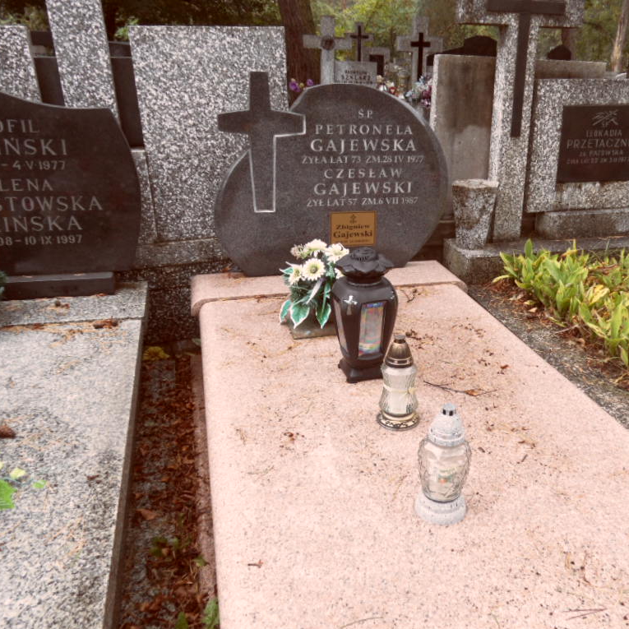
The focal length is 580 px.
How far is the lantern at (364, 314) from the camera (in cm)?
155.6
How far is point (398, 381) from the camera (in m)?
1.315
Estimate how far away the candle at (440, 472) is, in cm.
107.3
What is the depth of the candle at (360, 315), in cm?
155.6
